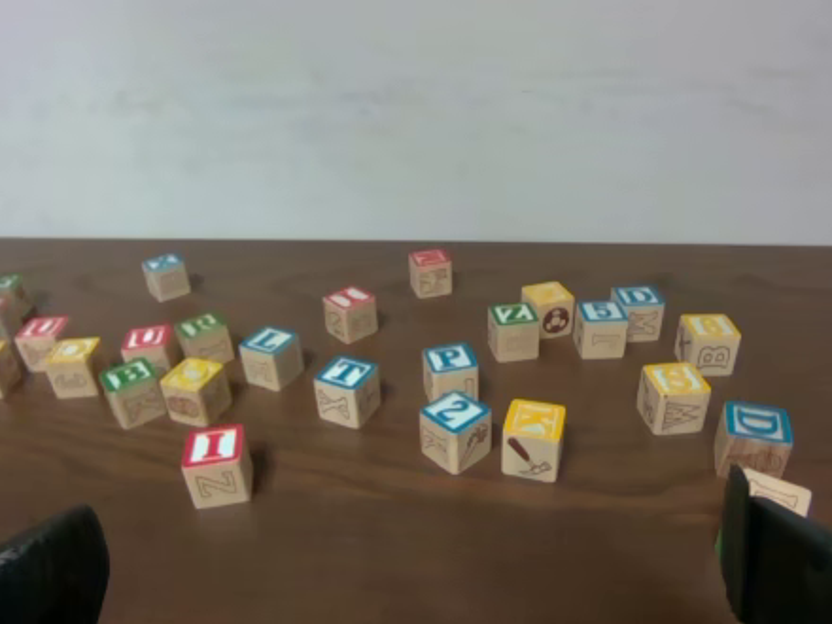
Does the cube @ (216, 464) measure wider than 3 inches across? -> No.
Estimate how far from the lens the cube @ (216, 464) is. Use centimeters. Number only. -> 31.7
